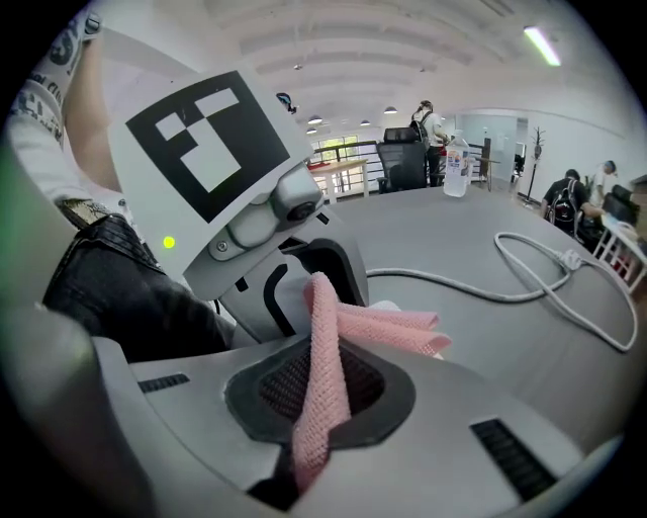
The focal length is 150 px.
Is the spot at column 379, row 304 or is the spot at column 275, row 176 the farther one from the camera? The spot at column 379, row 304
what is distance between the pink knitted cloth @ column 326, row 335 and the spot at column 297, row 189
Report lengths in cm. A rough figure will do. Approx. 9 cm
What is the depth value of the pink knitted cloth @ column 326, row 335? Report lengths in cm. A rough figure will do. Approx. 7 cm
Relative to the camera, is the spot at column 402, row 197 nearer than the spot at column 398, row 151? Yes
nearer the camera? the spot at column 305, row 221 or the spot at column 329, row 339 The spot at column 329, row 339
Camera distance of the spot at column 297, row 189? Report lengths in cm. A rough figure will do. Approx. 9 cm
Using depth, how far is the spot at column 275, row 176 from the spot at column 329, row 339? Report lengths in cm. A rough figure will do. Approx. 9 cm
